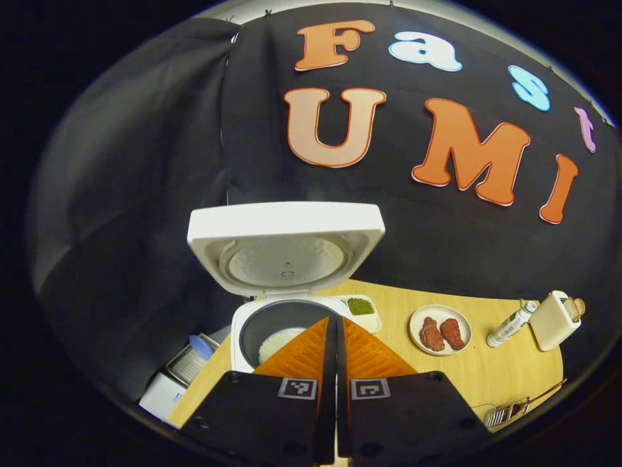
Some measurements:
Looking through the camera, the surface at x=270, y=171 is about 73.2 cm away.
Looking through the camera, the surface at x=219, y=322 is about 92.0 cm away.
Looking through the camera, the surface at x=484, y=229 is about 47.6 cm away.
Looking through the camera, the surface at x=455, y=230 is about 52.8 cm away.
